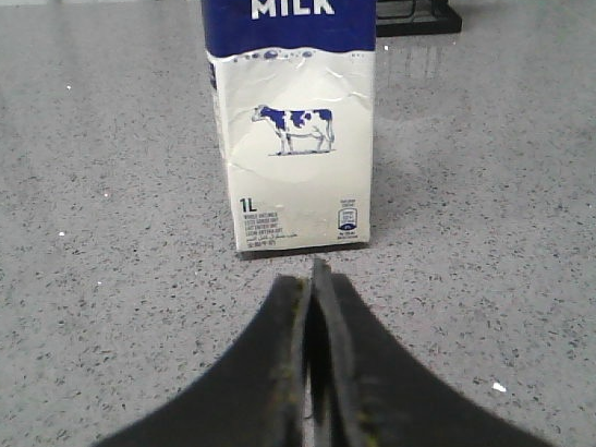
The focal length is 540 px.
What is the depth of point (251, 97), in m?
0.246
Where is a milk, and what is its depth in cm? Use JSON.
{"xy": [289, 103], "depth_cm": 25.0}
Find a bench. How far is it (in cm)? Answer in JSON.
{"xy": [525, 188], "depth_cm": 35.0}
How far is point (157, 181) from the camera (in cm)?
36.6
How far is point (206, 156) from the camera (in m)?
0.393
